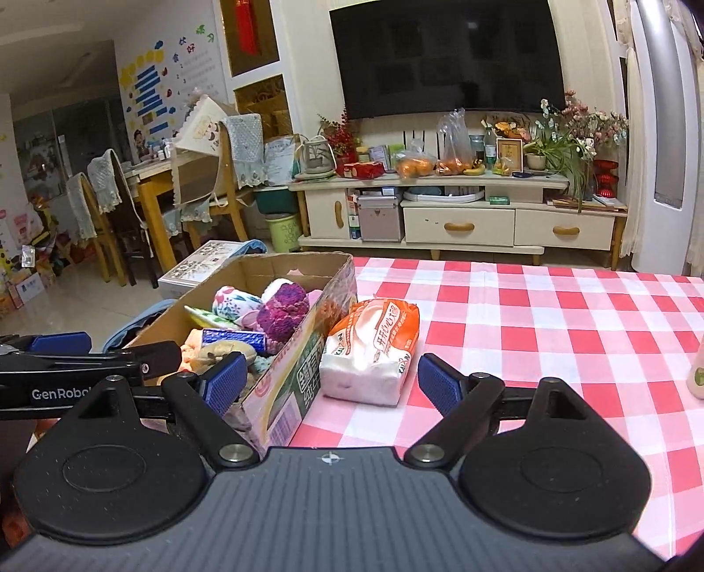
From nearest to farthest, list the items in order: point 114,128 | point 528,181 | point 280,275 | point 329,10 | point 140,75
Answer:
point 280,275, point 528,181, point 329,10, point 140,75, point 114,128

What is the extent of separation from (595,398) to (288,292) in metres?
0.377

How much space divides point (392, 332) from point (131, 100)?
9.812 feet

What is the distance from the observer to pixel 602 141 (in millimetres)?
1024

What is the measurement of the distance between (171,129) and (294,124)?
110.1cm

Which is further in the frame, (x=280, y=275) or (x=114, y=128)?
(x=114, y=128)

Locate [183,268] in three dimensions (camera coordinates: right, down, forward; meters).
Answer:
(-0.388, -0.026, 0.786)

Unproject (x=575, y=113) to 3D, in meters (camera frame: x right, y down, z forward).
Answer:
(1.113, -0.766, 1.074)

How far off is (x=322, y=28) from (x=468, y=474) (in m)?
1.933

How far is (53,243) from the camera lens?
98.53 inches

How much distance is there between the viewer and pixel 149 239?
167.0 cm

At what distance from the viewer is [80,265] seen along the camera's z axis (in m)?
2.634

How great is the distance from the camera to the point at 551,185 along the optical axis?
1139mm

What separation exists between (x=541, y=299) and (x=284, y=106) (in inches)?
70.03

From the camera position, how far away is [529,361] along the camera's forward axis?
345mm

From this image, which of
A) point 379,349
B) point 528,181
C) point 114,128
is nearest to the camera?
point 379,349

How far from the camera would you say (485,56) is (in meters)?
1.151

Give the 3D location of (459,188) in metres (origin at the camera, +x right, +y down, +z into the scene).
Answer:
(0.565, -0.407, 1.383)

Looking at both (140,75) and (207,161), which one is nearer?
(207,161)

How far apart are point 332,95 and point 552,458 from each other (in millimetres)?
1838

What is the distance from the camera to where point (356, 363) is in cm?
31.7

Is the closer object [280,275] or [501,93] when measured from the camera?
[280,275]

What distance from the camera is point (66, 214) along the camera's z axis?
8.889 ft
